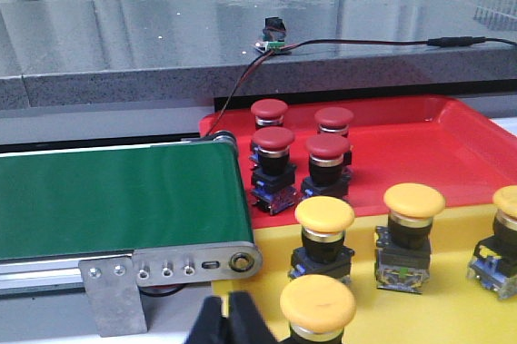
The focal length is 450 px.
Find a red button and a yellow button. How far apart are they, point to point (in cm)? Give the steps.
Red button: at (269, 138), depth ≈ 39.4 cm
Yellow button: at (318, 303), depth ≈ 22.5 cm
Gap in the image plane ≈ 10.9 cm
Depth gap = 39.4 - 22.5 = 16.9 cm
Straight-line distance = √(gap in the image plane² + depth gap²) = √(10.9² + 16.9²) = 20.1 cm
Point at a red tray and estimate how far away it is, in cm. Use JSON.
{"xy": [429, 140], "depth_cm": 54.5}
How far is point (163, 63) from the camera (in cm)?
53.7
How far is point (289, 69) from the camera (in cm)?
52.9
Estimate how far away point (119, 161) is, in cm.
38.4
